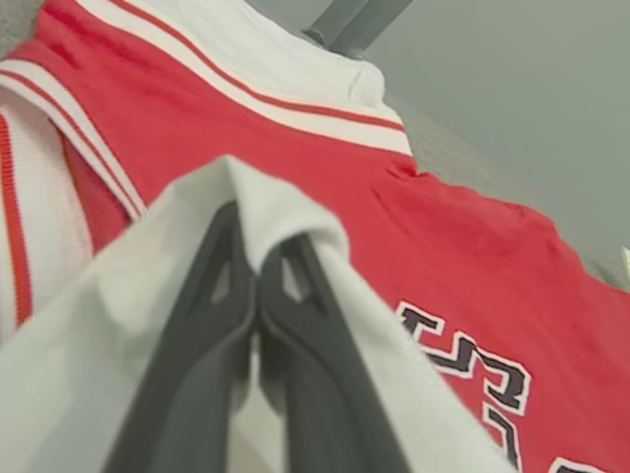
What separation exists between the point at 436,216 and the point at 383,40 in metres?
0.35

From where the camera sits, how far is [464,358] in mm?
226

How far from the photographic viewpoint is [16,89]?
14.9 cm

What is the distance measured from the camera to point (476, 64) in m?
0.60

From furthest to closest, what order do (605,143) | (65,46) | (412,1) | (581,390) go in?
(605,143) → (412,1) → (581,390) → (65,46)

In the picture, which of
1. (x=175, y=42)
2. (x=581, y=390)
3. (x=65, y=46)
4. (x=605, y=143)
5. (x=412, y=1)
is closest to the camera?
(x=65, y=46)

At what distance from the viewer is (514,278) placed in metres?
0.28

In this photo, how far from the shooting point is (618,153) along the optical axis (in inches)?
27.04

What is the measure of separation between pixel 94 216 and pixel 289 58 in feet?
0.45

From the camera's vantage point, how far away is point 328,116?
25.1 centimetres

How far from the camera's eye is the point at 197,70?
0.21 metres

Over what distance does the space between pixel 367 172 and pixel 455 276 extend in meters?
0.05

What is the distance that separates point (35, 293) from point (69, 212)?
22 millimetres

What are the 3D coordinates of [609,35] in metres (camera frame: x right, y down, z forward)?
(0.256, -0.177, 0.580)

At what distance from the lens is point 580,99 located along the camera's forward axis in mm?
631

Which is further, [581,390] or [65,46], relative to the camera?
[581,390]

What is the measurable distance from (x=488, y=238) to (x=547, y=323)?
0.04 metres

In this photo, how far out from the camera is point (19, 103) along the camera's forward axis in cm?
15.2

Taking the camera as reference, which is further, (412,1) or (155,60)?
(412,1)

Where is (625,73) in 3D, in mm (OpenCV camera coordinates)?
(283, -151, 614)

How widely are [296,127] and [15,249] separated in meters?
0.12

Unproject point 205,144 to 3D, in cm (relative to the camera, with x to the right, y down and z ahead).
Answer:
(-3.4, -2.9, 19.8)

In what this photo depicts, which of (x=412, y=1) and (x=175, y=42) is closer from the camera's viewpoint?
(x=175, y=42)
